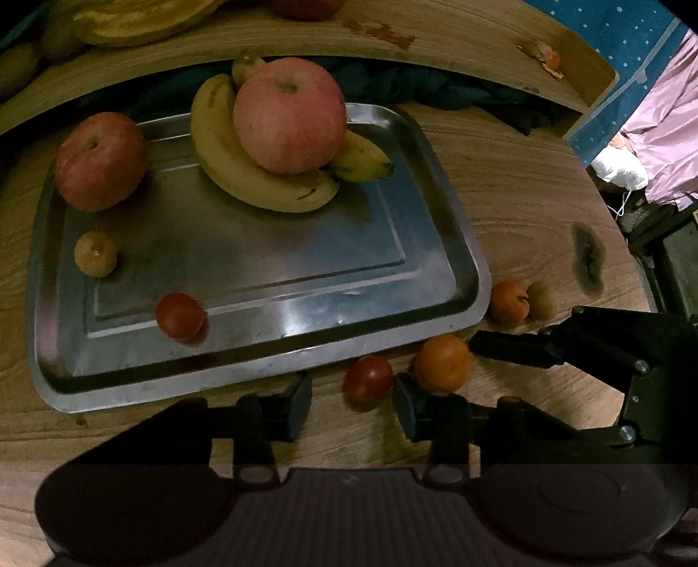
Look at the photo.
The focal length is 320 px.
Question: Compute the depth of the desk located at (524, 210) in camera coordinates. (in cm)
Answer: 25.5 centimeters

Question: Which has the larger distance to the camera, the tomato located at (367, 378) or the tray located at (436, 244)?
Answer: the tray

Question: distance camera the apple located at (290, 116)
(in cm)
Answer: 13.6 centimeters

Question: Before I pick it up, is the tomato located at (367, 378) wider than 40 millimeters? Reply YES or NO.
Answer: NO

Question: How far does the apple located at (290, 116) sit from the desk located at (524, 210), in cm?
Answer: 22.2 centimeters

